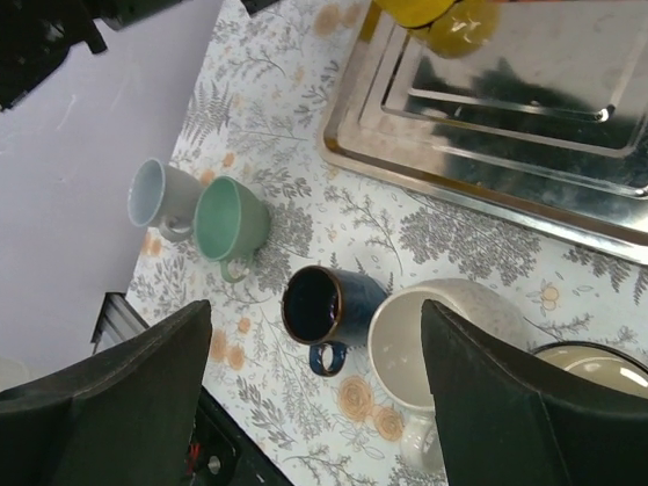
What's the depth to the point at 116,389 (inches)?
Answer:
3.2
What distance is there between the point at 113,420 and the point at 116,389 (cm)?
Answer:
0.5
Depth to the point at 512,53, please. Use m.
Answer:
0.368
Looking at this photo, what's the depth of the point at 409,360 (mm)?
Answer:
318
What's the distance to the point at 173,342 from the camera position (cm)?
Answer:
11.0
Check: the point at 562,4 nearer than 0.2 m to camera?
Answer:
No.
